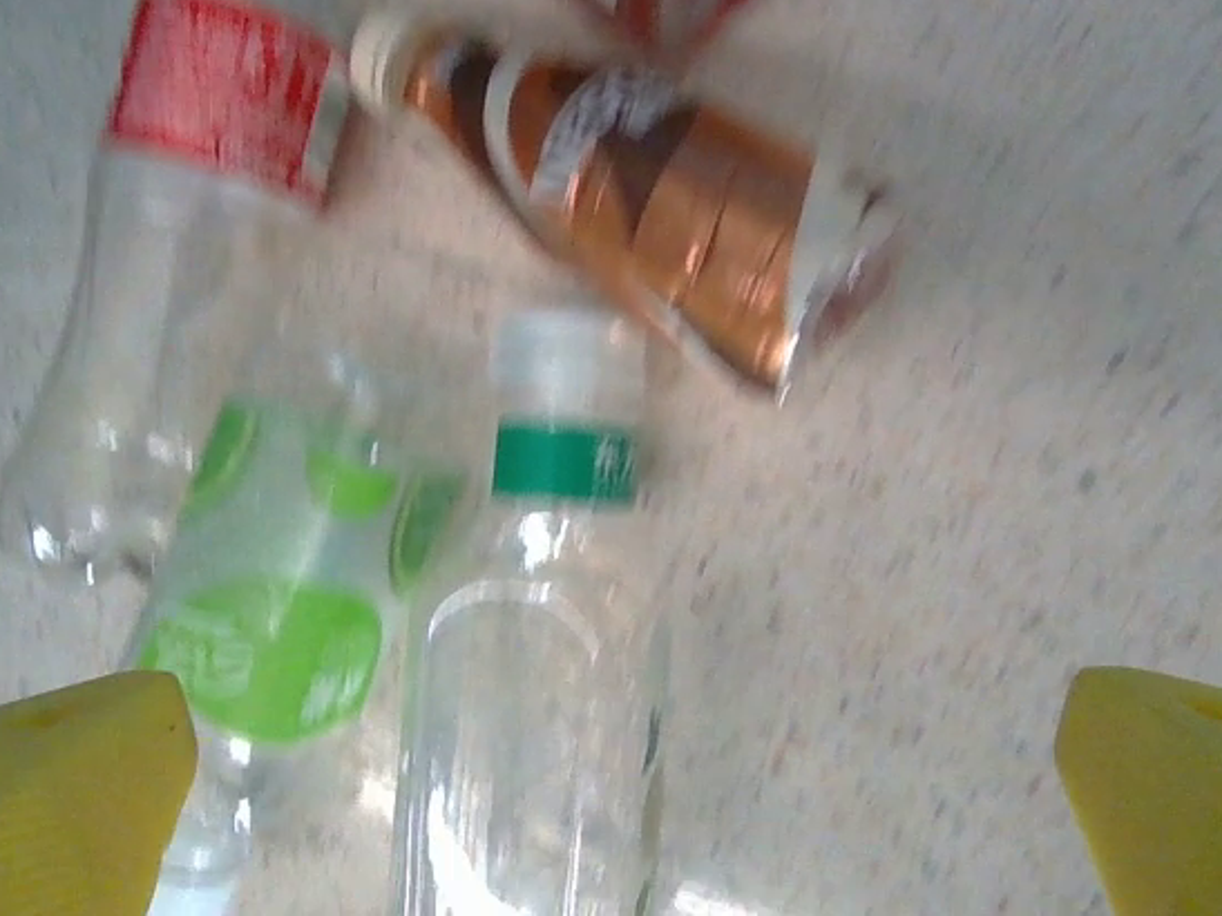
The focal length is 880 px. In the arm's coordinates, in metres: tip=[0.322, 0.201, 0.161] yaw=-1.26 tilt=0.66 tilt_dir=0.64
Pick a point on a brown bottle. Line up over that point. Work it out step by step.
Brown bottle: pixel (711, 224)
Going straight down, the gripper lands at: (754, 603)
Gap right in the image ≈ 0.001 m
Gap up in the image ≈ 0.084 m
Image right, in the arm's axes = (cos(yaw), sin(yaw)) = (cos(-1.26), sin(-1.26)) = (0.306, -0.952)
Image up, in the arm's axes = (-sin(yaw), cos(yaw)) = (0.952, 0.306)
Move = gap right × image right + gap up × image up = 0.001 × (0.306, -0.952) + 0.084 × (0.952, 0.306) = (0.080, 0.025) m
New position = tip + move = (0.322, 0.201) + (0.080, 0.025) = (0.402, 0.226) m
Distance to move = √(0.080² + 0.025²) = 0.084 m
Lined up to begin with (within 0.02 m)? 0.084 ≥ 0.02, so no
